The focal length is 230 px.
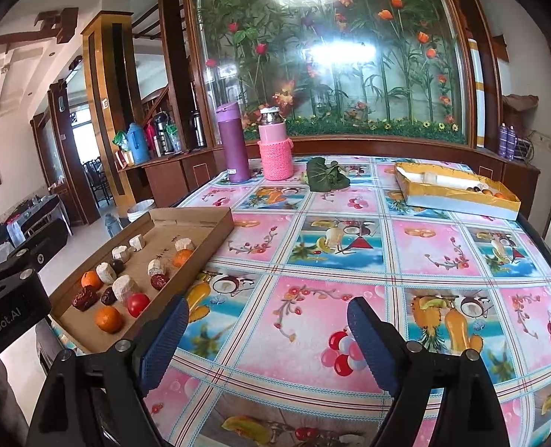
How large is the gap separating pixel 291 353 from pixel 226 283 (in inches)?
4.89

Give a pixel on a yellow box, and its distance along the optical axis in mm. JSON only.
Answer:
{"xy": [457, 194], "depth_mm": 321}

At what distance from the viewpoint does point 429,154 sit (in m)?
1.125

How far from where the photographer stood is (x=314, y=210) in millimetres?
407

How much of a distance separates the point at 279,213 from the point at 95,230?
3.275 meters

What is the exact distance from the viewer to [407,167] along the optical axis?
0.501 m

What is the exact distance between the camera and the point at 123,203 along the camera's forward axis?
2.024 m

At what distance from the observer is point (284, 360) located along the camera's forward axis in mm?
169

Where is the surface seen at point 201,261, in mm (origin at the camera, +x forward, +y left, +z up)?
(287, 98, -50)

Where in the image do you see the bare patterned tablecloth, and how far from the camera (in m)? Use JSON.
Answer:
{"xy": [308, 239], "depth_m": 0.330}

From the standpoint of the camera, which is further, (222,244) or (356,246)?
(222,244)

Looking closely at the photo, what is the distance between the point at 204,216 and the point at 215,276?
14.8 centimetres

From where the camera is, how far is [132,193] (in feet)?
6.244

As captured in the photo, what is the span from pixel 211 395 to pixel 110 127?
7.739 ft

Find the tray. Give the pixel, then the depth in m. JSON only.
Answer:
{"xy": [193, 217], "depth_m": 0.404}

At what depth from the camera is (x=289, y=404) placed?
13.1 centimetres

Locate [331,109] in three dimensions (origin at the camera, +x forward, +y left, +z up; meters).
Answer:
(1.294, -0.357, 0.730)

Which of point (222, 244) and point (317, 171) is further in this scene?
point (317, 171)

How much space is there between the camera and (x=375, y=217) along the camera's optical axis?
1.167 feet
